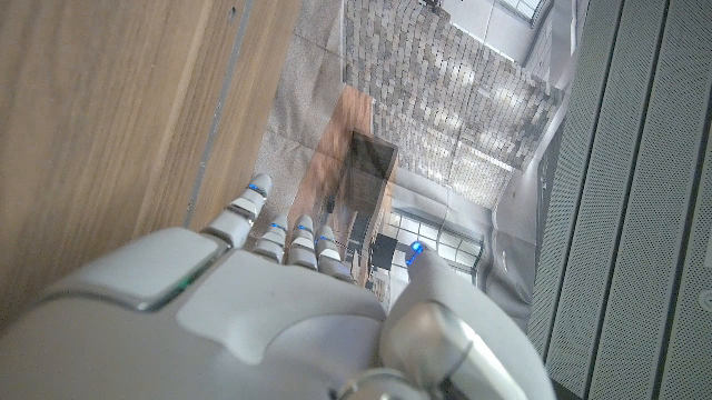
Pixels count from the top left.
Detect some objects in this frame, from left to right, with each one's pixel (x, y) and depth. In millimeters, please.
- window: [463, 253]; 667 mm
- grey perforated panel: [576, 322]; 1203 mm
- grey perforated panel: [599, 35]; 1415 mm

